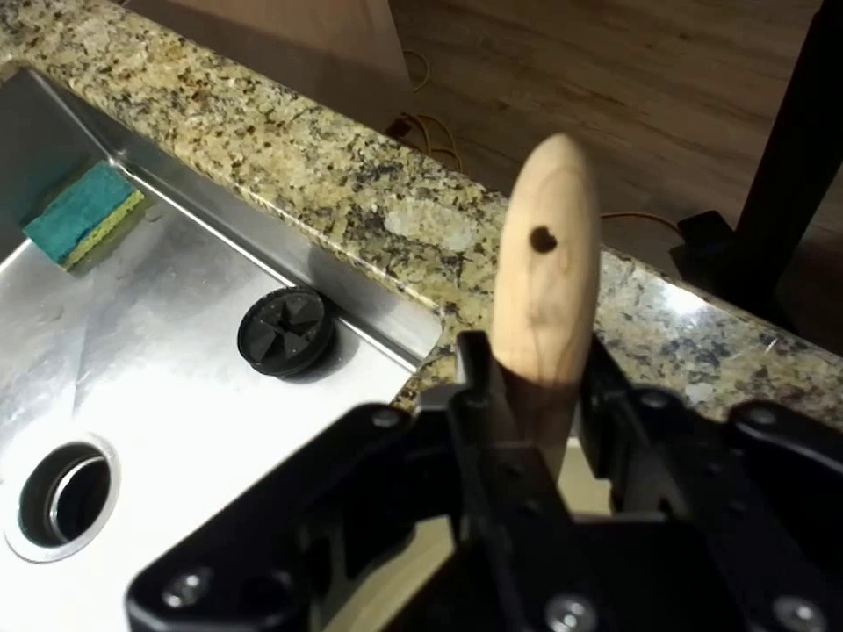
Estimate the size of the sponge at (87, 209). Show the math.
Real size ≈ 11.0 cm
Edge pixels: (44, 252), (122, 176)
Size in pixels = √((122 - 44)² + (252 - 176)²) = 109 px
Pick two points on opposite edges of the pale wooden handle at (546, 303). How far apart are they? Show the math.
Real size ≈ 2.2 cm
Edge pixels: (494, 297), (595, 309)
Size in pixels = √((595 - 494)² + (309 - 297)²) = 102 px
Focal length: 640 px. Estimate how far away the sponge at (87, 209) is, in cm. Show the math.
Depth = focal length × real size / size in pixels = 640 × 11.0 / 109 = 64.6 cm
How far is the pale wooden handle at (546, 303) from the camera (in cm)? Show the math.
Depth = focal length × real size / size in pixels = 640 × 2.2 / 102 = 13.8 cm
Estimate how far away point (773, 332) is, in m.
0.330
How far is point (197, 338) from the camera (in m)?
0.604
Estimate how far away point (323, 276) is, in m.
0.508
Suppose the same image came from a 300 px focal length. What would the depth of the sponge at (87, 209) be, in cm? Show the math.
Depth = focal length × real size / size in pixels = 300 × 11.0 / 109 = 30.3 cm
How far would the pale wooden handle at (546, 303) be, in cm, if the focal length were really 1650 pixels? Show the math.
Depth = focal length × real size / size in pixels = 1650 × 2.2 / 102 = 35.6 cm
